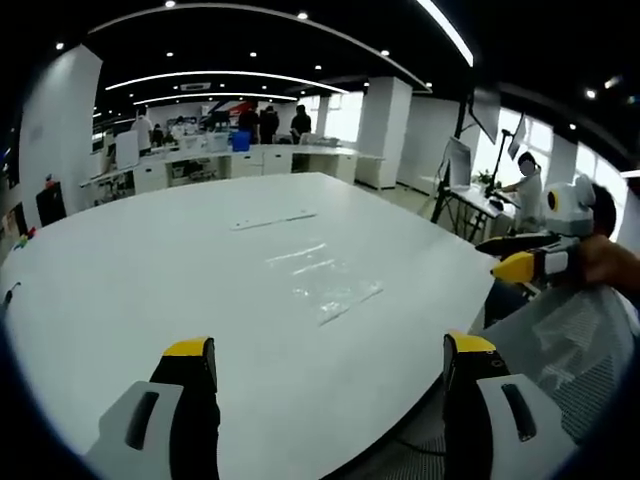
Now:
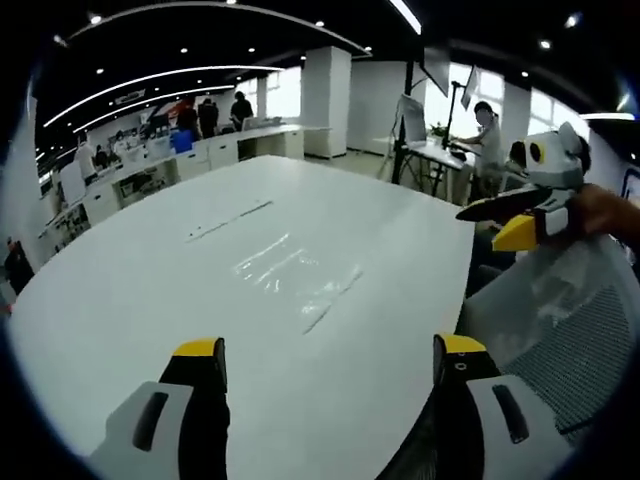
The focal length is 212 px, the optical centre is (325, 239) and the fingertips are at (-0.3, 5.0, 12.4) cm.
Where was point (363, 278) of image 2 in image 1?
[382, 294]
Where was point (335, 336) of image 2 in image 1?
[345, 337]
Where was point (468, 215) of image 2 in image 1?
[484, 248]
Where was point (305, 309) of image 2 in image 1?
[324, 309]
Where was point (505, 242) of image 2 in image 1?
[504, 272]
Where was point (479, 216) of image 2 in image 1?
[493, 251]
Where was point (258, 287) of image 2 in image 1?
[287, 281]
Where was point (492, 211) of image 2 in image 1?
[506, 249]
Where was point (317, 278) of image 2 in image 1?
[341, 285]
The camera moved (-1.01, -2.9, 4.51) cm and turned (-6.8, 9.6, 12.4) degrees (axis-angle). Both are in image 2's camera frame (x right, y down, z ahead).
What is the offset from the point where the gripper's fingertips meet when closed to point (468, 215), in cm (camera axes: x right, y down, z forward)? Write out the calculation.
In image 1: (484, 248)
Lens distortion: too large to triangulate
Depth ~ 23.8 cm
Right of the camera ~ 19.4 cm
Down from the camera ~ -3.3 cm
From the fingertips = (right, down, depth) - fingertips = (19.4, -3.3, 23.8) - (-0.3, 5.0, 12.4) = (19.7, -8.3, 11.4) cm
If I closed now, would that point be between the fingertips? no
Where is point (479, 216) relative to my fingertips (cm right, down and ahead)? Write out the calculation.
In image 1: (493, 251)
Lens distortion: too large to triangulate
Depth ~ 22.8 cm
Right of the camera ~ 20.7 cm
Down from the camera ~ -3.1 cm
From the fingertips = (right, down, depth) - fingertips = (20.7, -3.1, 22.8) - (-0.3, 5.0, 12.4) = (21.0, -8.1, 10.4) cm
If I closed now, would that point be between the fingertips? no
